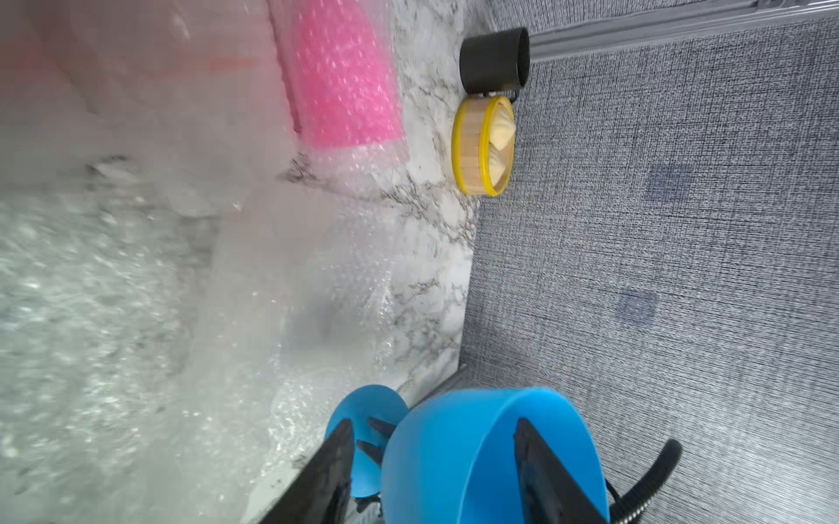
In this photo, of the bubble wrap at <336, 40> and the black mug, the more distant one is the black mug.
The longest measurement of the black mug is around 12 cm.
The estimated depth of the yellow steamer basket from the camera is 48 cm.
